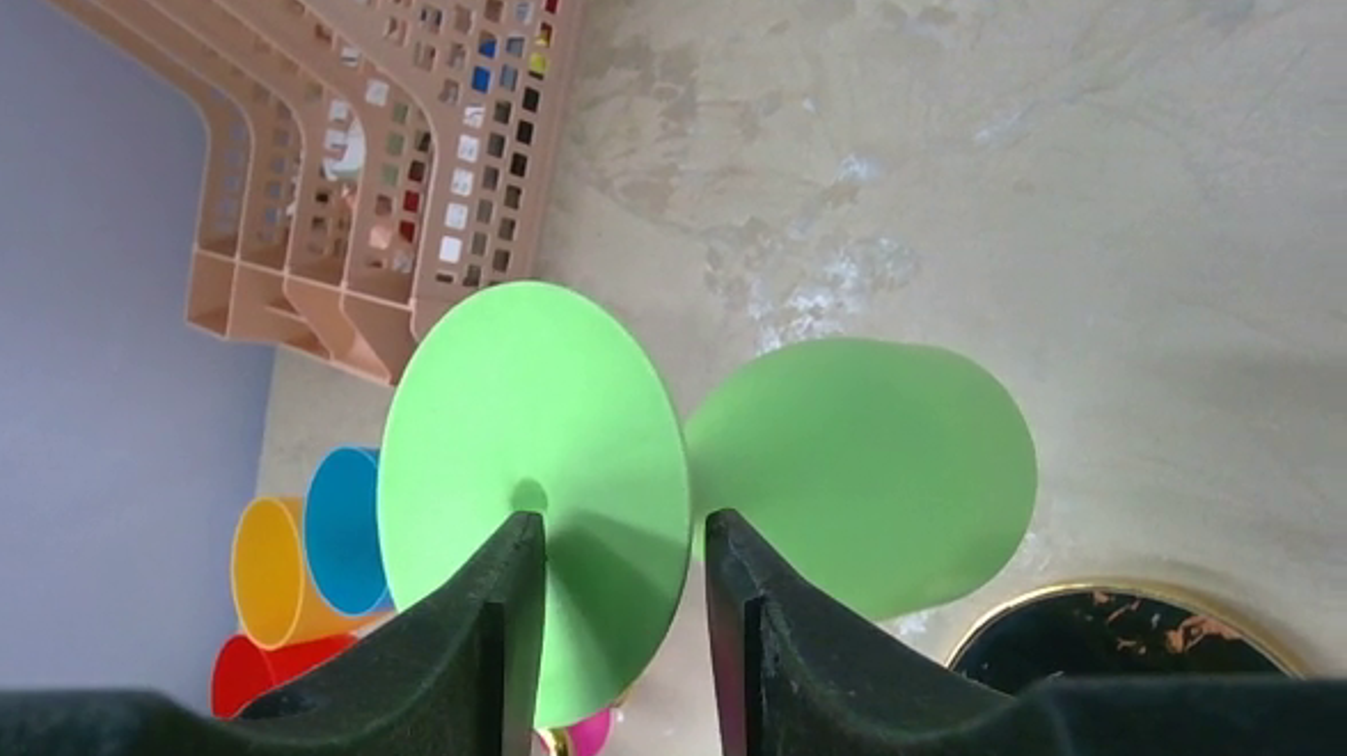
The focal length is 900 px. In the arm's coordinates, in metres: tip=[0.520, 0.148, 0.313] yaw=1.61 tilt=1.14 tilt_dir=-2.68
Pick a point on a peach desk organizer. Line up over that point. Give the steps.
Peach desk organizer: at (367, 26)
Spot straight below the gripper: (622, 522)
Gap right in the picture ~ -0.307 m
Gap up in the picture ~ 0.259 m
Picture right, in the arm's axes = (cos(yaw), sin(yaw)) = (cos(1.61), sin(1.61)) = (-0.039, 0.999)
Picture up, in the arm's axes = (-sin(yaw), cos(yaw)) = (-0.999, -0.039)
Move = gap right * picture right + gap up * picture up = -0.307 * (-0.039, 0.999) + 0.259 * (-0.999, -0.039) = (-0.247, -0.317) m
Goal = tip + move = (0.520, 0.148) + (-0.247, -0.317) = (0.273, -0.169) m
Length of the move = sqrt((-0.247)**2 + (-0.317)**2) = 0.402 m
Lined up before moving (within 0.02 m)? 0.402 >= 0.02, so no
